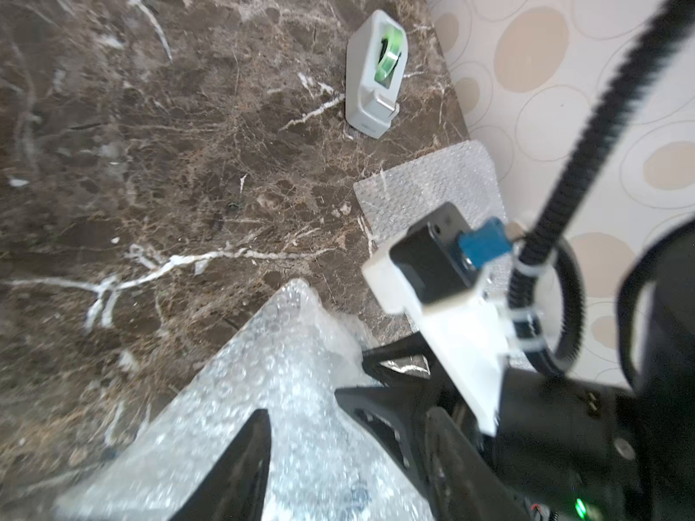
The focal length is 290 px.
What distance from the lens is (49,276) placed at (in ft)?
0.58

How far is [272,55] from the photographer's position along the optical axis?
0.964ft

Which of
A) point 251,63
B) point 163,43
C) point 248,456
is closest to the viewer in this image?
point 248,456

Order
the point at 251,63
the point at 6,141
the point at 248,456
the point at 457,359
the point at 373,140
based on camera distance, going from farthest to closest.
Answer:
the point at 373,140 → the point at 251,63 → the point at 6,141 → the point at 457,359 → the point at 248,456

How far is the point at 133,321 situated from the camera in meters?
0.20

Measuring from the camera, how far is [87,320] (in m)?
0.18

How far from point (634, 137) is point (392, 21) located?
36.3cm

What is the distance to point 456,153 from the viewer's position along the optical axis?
1.436 feet

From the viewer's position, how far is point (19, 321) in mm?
168

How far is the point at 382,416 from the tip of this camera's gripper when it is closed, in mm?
79

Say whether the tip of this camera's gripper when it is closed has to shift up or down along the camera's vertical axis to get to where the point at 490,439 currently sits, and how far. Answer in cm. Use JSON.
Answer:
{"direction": "down", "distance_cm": 2.8}

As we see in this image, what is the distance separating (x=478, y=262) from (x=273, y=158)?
0.22 m

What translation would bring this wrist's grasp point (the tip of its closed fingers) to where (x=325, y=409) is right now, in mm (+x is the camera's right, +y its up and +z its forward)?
(-17, -57, 131)

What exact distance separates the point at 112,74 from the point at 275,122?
0.12 m

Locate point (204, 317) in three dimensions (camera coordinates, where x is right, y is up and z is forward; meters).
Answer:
(-0.110, -0.041, 0.223)

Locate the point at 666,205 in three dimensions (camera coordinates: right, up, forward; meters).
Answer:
(0.434, 0.070, 0.399)

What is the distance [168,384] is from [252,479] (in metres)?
0.16

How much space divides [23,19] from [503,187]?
614 mm

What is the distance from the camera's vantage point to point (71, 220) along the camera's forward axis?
0.615 ft

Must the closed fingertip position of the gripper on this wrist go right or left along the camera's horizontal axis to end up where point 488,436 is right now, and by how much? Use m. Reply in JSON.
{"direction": "right", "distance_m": 0.067}

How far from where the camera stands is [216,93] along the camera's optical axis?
255 millimetres

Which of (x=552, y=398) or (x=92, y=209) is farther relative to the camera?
(x=92, y=209)

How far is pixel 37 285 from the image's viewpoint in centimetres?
17.4

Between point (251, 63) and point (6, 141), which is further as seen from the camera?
point (251, 63)

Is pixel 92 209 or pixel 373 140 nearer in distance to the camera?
pixel 92 209

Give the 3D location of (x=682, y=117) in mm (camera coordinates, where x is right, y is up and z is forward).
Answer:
(417, 167, 365)

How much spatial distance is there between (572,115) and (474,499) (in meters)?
0.56
